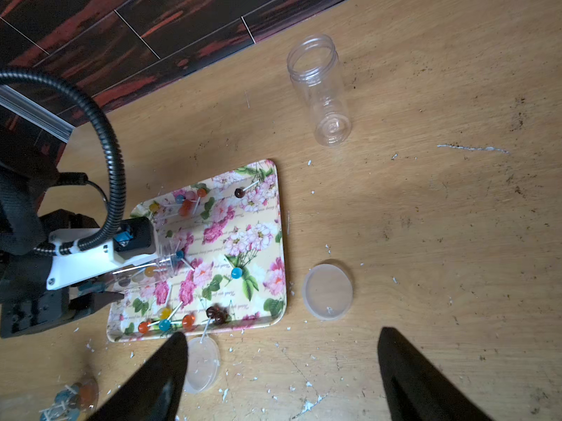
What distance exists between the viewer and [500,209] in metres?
0.230

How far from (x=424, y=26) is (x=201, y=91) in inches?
16.47

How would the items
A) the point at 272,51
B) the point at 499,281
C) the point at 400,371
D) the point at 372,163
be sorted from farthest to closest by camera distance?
1. the point at 272,51
2. the point at 372,163
3. the point at 499,281
4. the point at 400,371

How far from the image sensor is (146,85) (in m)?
0.620

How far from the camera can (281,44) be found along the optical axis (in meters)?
0.461

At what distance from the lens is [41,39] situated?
1.685 feet

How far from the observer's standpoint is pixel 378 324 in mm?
235

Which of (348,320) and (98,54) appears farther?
(98,54)

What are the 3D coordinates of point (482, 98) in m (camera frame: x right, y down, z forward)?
(0.234, -0.122, 0.275)

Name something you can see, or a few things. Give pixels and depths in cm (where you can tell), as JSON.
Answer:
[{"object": "tray", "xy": [266, 203], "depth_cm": 33.5}, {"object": "empty open jar", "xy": [320, 91], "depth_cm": 25.4}, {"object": "clear open jar", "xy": [152, 267]}]

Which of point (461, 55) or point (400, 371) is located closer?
point (400, 371)

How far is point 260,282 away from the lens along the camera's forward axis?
0.295m

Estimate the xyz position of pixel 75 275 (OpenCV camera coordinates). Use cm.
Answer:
(-18.2, 5.4, 20.7)

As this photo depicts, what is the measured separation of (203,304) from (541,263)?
0.354m

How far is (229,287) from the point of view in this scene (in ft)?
1.013

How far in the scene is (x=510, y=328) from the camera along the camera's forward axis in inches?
7.84

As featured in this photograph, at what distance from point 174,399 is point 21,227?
0.594ft

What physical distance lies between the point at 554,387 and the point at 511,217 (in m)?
0.128
